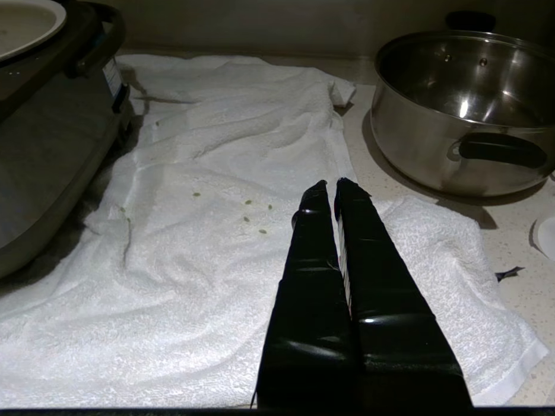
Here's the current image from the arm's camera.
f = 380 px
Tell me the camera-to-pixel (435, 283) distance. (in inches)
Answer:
11.2 in
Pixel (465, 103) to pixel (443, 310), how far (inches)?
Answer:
14.1 in
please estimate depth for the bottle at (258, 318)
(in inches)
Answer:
I don't see any bottle in this image.
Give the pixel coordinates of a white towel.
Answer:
(193, 231)
